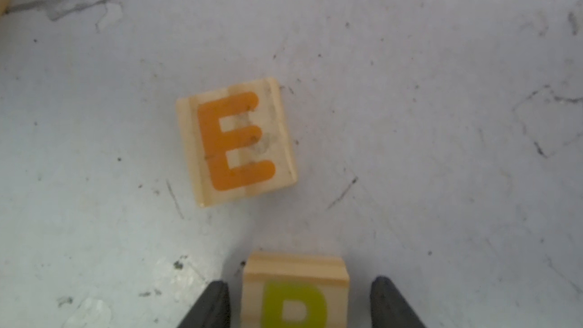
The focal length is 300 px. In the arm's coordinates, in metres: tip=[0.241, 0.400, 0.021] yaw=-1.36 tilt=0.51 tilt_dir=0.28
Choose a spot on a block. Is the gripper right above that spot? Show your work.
Block: at (241, 162)
Spot straight below the gripper: (299, 298)
Error right in the picture ≈ -0.016 m
Error up in the picture ≈ 0.040 m
Picture right, in the arm's axes = (cos(yaw), sin(yaw)) = (cos(-1.36), sin(-1.36)) = (0.209, -0.978)
Picture up, in the arm's axes = (-sin(yaw), cos(yaw)) = (0.978, 0.209)
Move = error right × picture right + error up × picture up = -0.016 × (0.209, -0.978) + 0.040 × (0.978, 0.209) = (0.036, 0.024) m
New position = tip + move = (0.241, 0.400) + (0.036, 0.024) = (0.277, 0.424) m
Distance to move = √(0.036² + 0.024²) = 0.043 m
Lined up (within 0.02 m)? 0.043 ≥ 0.02, so no
